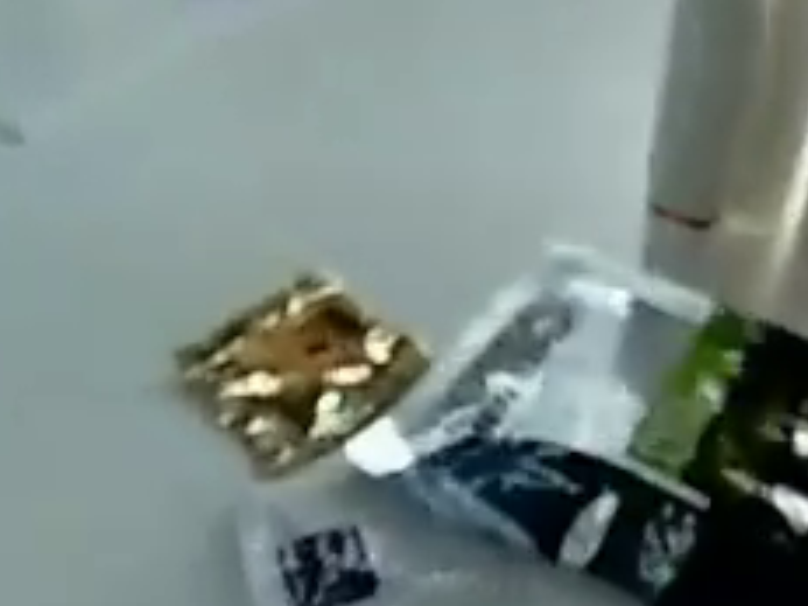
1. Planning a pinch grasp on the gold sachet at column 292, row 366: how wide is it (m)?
0.062
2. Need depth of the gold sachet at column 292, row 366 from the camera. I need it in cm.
22.9
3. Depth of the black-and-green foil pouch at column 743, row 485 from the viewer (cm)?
18.8
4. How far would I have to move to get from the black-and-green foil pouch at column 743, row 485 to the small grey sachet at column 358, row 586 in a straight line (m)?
0.105
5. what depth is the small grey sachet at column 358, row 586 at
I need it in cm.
18.1
